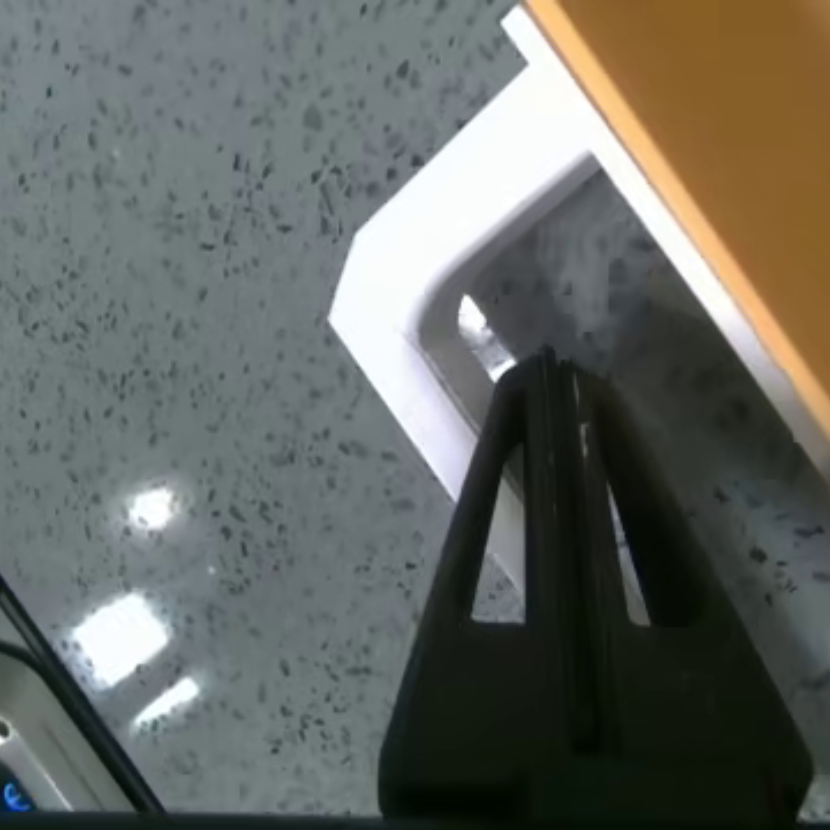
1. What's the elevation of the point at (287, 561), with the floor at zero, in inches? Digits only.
0.0
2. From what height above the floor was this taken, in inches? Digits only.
5.5
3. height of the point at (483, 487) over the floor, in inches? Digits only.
2.1
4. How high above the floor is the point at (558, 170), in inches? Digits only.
1.5
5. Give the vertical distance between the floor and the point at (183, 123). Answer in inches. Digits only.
0.0
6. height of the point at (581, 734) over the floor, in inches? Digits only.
3.3
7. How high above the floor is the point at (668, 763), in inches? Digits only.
3.4
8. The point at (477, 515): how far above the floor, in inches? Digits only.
2.3
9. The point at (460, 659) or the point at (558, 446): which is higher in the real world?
point at (460, 659)
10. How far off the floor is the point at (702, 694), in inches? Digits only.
3.1
